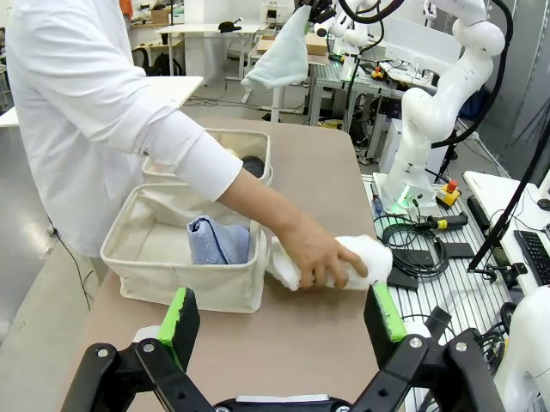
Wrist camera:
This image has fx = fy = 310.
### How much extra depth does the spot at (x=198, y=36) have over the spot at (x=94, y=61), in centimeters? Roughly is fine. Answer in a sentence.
Relative to the spot at (x=94, y=61), the spot at (x=198, y=36) is further back by 290 centimeters.

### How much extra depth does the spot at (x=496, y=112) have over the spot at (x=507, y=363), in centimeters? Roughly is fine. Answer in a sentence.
Relative to the spot at (x=507, y=363), the spot at (x=496, y=112) is further back by 247 centimeters.

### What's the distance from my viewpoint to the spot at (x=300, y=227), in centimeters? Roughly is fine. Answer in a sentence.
The spot at (x=300, y=227) is at a depth of 48 centimeters.

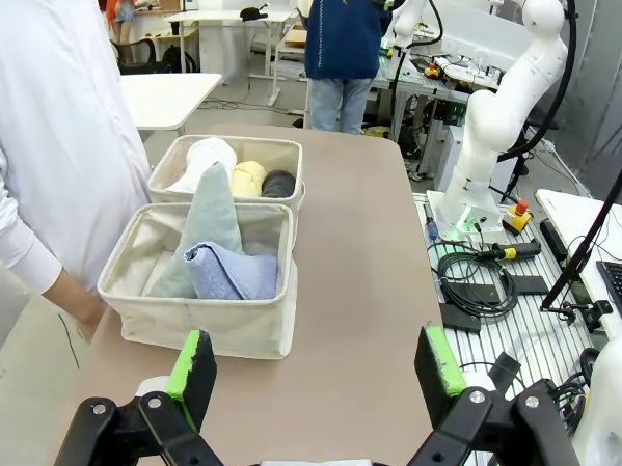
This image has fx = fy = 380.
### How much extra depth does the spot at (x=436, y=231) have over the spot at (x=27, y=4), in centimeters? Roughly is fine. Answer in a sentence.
Relative to the spot at (x=27, y=4), the spot at (x=436, y=231) is further back by 65 centimeters.

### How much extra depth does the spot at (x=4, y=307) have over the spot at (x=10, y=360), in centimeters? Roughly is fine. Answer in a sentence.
Relative to the spot at (x=10, y=360), the spot at (x=4, y=307) is further back by 19 centimeters.

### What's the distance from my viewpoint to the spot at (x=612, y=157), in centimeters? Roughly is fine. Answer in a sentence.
The spot at (x=612, y=157) is at a depth of 242 centimeters.

